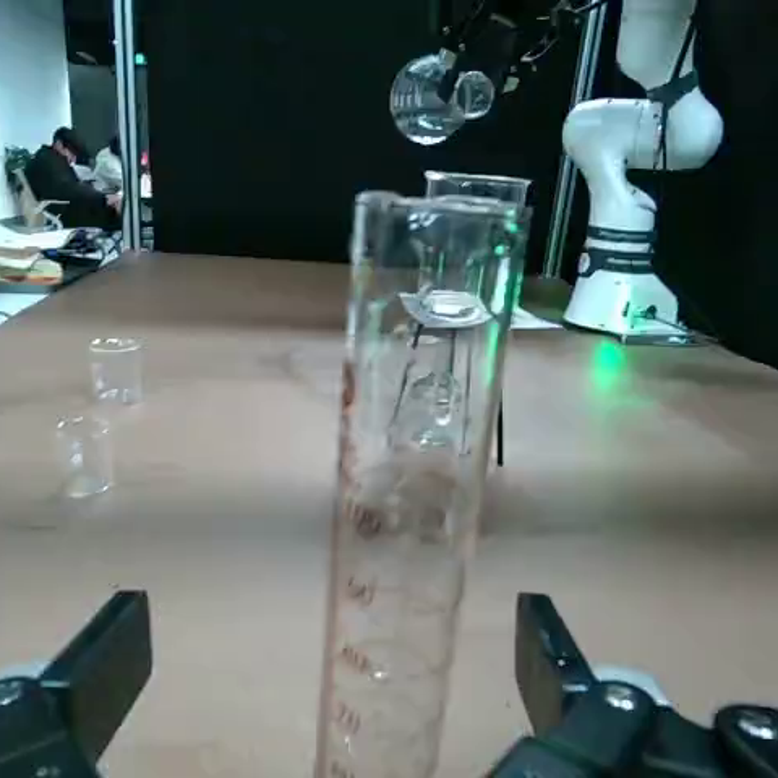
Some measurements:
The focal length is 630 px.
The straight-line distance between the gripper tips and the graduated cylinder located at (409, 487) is 35 millimetres.
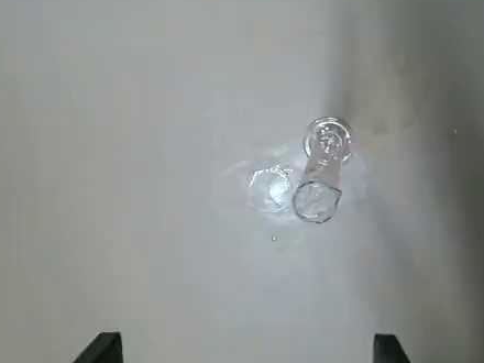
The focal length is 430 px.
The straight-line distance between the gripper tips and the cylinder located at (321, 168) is 380 millimetres.
